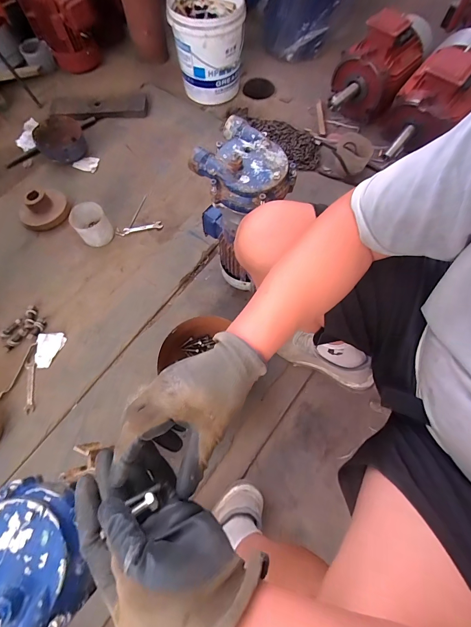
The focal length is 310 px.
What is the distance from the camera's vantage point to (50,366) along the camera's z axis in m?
0.92

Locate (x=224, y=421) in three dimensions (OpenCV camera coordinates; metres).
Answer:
(-0.012, 0.109, 0.322)

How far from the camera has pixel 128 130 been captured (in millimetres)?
1311

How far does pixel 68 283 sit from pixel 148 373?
1.387 ft

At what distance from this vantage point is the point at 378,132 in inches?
54.15

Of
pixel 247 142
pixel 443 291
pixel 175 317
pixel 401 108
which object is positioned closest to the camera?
pixel 443 291

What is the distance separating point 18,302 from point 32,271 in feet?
0.37

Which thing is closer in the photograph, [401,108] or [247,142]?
[247,142]

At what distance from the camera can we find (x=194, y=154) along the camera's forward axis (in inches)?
22.71

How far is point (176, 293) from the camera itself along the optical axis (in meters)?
1.00

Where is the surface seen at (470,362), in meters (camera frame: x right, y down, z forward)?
(0.246, 0.050, 0.329)

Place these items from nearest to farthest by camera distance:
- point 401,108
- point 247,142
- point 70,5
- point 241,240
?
point 241,240 → point 247,142 → point 401,108 → point 70,5

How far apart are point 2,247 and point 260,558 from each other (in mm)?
1244

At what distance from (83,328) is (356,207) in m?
0.87

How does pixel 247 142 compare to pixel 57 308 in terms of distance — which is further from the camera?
pixel 57 308

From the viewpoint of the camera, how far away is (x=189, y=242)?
1067mm

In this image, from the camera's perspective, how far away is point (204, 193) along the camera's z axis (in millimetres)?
1138

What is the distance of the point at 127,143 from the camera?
126.9 centimetres

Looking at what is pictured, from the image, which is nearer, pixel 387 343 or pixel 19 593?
pixel 19 593

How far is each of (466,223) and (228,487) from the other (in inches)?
31.11

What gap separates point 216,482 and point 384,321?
0.59m

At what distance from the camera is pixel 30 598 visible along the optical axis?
37.1 centimetres

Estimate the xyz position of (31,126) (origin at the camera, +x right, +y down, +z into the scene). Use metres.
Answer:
(-0.905, -0.835, 1.306)
